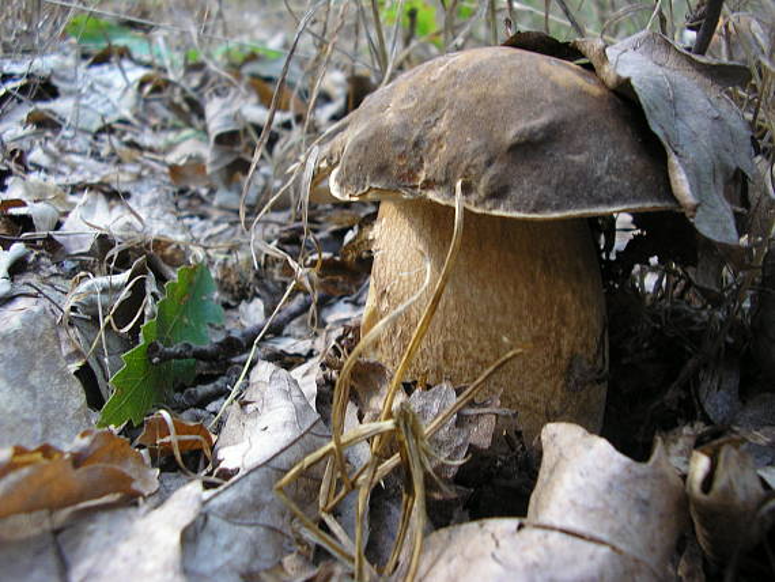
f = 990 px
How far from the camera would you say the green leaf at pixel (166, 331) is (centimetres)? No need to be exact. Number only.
32
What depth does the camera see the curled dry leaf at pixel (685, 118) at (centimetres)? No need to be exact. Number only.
26
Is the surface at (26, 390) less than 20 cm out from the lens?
no
